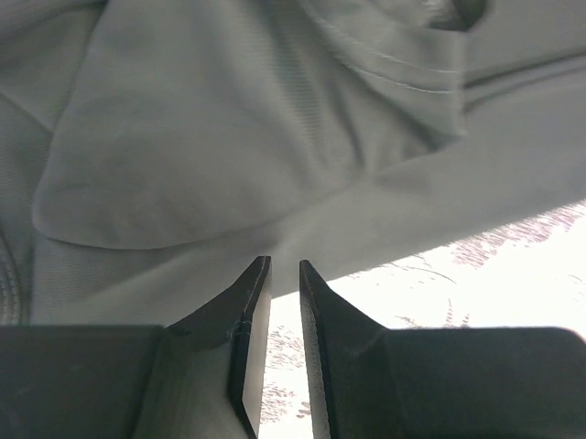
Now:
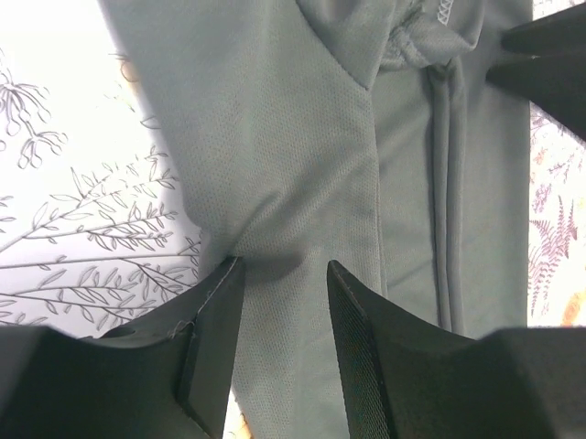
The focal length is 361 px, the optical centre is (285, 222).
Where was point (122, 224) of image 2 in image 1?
out of view
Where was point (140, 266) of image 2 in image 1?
out of view
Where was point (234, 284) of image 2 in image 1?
on the gripper
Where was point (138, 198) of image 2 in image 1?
out of view
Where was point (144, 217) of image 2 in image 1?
out of view
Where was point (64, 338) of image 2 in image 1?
on the gripper
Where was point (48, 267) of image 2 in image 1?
out of view
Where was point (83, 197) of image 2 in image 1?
out of view
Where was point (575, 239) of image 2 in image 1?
out of view
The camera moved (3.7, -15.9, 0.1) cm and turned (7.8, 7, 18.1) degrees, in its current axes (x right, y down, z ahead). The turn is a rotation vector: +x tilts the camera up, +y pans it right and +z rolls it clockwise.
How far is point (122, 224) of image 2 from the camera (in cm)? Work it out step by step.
Match in image 1: out of view, so can't triangulate
Estimated depth ≈ 12.6 cm
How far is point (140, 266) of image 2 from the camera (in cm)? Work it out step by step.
Match in image 1: out of view, so can't triangulate
Estimated depth ≈ 13.3 cm
